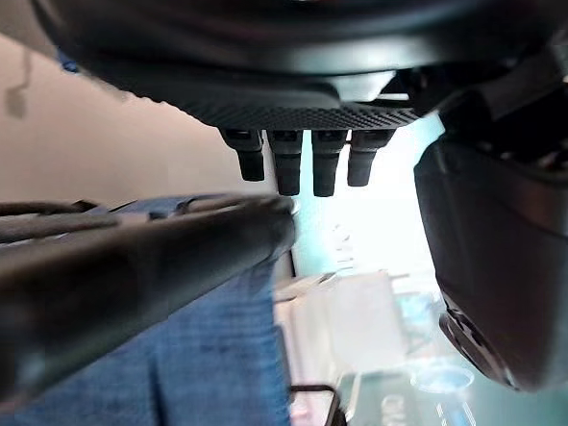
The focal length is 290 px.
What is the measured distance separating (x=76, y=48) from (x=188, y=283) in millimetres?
48

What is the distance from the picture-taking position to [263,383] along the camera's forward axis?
193 millimetres

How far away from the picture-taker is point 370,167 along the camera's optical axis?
13.2 centimetres

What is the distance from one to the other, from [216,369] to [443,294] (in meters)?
0.178

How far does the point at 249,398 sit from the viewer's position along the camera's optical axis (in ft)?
0.643

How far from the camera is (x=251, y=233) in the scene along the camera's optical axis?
83 millimetres

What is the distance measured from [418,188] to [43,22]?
3.41 inches

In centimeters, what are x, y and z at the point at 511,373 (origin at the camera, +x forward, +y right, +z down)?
(6.9, 5.9, 4.1)

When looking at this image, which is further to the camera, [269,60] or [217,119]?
[217,119]

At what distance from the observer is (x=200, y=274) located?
6.4cm

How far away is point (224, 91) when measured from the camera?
0.062 meters

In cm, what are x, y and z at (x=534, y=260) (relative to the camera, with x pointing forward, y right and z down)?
(5.6, 5.1, 1.0)

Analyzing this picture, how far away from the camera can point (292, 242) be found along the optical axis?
11.5 centimetres

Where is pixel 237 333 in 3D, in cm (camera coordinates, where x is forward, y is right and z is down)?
(20.2, -3.1, 8.4)

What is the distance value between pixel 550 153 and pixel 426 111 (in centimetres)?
2.4

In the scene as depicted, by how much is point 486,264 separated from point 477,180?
0.022 m

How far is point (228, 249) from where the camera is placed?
0.238ft

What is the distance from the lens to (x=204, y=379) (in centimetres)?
21.0

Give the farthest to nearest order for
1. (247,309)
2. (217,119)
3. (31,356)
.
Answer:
(247,309) → (217,119) → (31,356)

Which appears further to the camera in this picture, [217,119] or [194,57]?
[217,119]

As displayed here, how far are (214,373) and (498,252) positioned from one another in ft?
0.670

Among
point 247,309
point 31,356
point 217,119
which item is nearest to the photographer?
point 31,356

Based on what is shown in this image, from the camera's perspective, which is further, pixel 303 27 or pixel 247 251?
pixel 247 251
